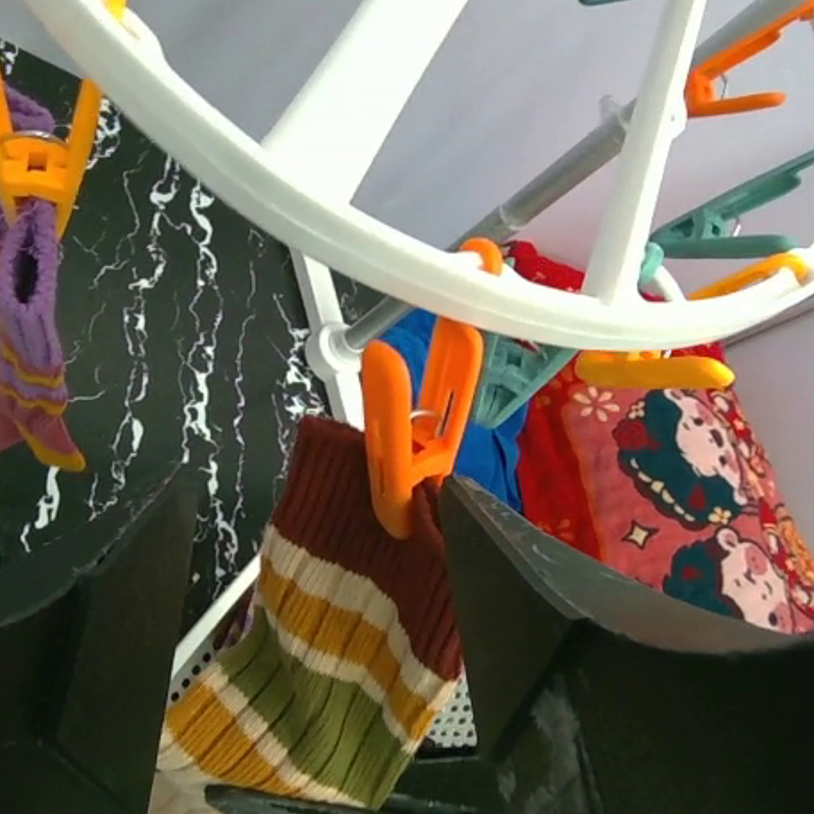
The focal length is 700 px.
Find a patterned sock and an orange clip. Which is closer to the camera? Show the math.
Patterned sock: at (318, 709), depth ≈ 20.7 cm
Orange clip: at (36, 165), depth ≈ 16.4 cm
Depths: 16.4 < 20.7
Closer to the camera: orange clip
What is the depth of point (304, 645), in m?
0.204
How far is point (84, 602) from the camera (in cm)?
7.9
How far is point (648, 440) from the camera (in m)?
0.738
